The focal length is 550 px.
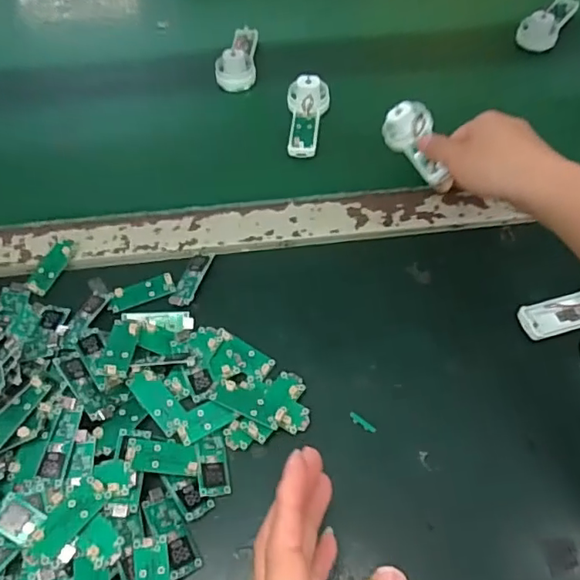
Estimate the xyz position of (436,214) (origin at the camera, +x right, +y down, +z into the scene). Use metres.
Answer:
(0.119, -0.061, 0.444)

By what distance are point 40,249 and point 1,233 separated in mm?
42

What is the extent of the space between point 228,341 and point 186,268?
7.3 cm

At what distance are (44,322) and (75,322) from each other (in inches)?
0.91

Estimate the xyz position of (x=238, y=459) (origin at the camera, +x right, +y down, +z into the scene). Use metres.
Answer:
(-0.032, 0.107, 0.345)

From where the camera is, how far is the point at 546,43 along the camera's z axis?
56.8cm

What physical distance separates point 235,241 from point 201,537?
0.217 meters

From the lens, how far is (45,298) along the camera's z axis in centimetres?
41.0

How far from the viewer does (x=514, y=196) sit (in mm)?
365

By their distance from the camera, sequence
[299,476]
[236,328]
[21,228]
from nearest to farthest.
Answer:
[299,476] → [236,328] → [21,228]

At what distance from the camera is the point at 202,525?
0.325m

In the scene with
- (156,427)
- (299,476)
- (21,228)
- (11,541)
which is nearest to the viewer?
(299,476)

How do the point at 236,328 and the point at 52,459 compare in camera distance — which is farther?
the point at 236,328

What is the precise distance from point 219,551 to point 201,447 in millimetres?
61

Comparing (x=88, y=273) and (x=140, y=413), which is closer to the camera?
(x=140, y=413)

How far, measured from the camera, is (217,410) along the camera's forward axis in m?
0.354

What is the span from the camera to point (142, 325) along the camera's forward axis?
386 millimetres

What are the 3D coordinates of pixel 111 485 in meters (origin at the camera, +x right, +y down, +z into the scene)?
(-0.103, 0.113, 0.317)

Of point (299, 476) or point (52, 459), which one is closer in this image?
point (299, 476)

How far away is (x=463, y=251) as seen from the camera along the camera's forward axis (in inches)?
16.60

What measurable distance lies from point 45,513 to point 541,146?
0.372 m

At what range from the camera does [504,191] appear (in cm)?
37.0

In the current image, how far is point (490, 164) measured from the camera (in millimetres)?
374
